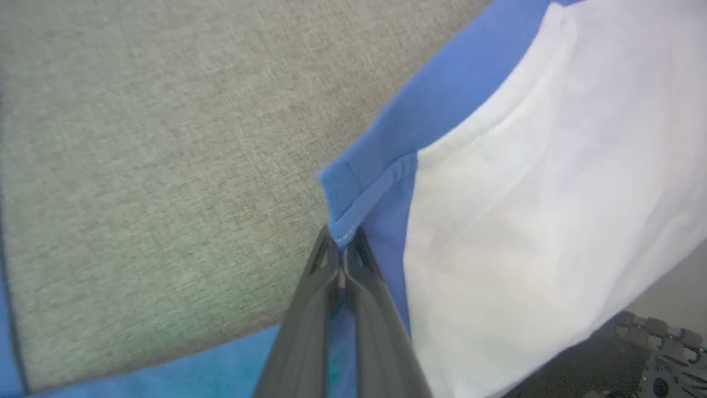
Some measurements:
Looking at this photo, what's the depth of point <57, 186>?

0.088 m

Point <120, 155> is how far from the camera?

0.093 m

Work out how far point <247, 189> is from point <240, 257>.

0.024 m

